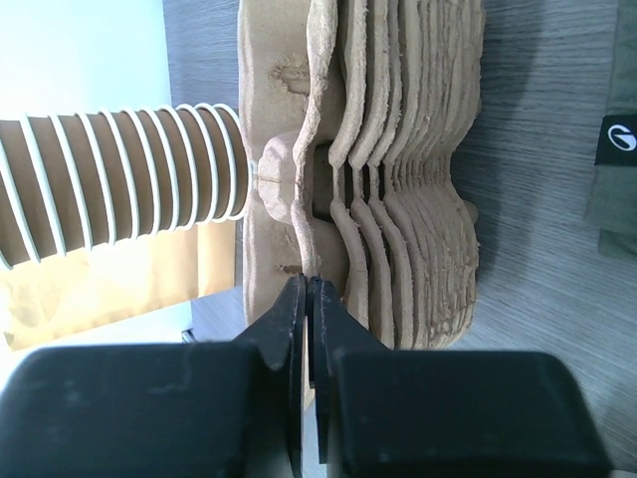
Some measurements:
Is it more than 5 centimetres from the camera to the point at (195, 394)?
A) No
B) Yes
A
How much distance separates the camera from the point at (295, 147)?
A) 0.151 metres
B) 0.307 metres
A
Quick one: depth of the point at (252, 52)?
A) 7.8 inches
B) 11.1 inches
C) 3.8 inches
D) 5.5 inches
A
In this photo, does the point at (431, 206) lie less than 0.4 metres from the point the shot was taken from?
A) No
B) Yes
B
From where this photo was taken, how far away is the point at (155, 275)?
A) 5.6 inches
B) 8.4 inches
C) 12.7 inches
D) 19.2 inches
D
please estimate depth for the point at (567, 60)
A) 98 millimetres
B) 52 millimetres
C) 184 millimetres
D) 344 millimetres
C
